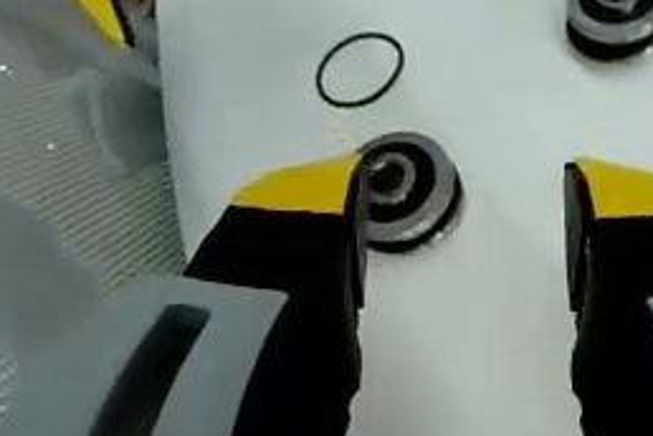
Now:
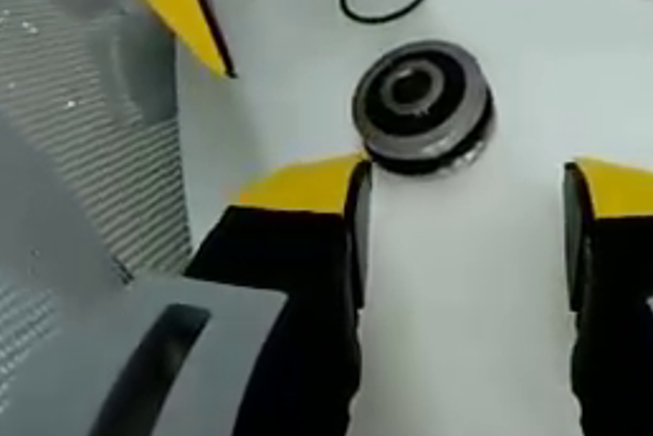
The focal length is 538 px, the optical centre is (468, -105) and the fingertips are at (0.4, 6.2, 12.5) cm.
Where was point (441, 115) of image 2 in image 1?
[416, 202]
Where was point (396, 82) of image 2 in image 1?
[372, 174]
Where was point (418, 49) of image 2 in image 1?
[391, 141]
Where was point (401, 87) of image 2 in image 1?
[377, 178]
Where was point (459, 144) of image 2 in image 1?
[434, 224]
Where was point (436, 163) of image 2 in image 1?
[415, 242]
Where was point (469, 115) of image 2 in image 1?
[440, 201]
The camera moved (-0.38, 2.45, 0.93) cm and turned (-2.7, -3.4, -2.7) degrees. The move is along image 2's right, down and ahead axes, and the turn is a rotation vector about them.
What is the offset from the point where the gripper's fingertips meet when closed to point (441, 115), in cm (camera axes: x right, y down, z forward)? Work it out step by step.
In image 1: (416, 202)
Lens distortion: too large to triangulate
Depth ≈ 13.9 cm
Right of the camera ≈ -0.7 cm
Down from the camera ≈ 6.0 cm
Offset = (right, down, depth) - fingertips = (-0.7, 6.0, 13.9) - (0.4, 6.2, 12.5) = (-1.1, -0.2, 1.4) cm
If I closed now, would that point be between the fingertips? maybe
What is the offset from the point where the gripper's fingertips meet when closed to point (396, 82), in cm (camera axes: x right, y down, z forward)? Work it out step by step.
In image 1: (372, 174)
Lens distortion: too large to triangulate
Depth ≈ 15.1 cm
Right of the camera ≈ -2.1 cm
Down from the camera ≈ 5.5 cm
Offset = (right, down, depth) - fingertips = (-2.1, 5.5, 15.1) - (0.4, 6.2, 12.5) = (-2.5, -0.7, 2.6) cm
If I closed now, would that point be between the fingertips? no
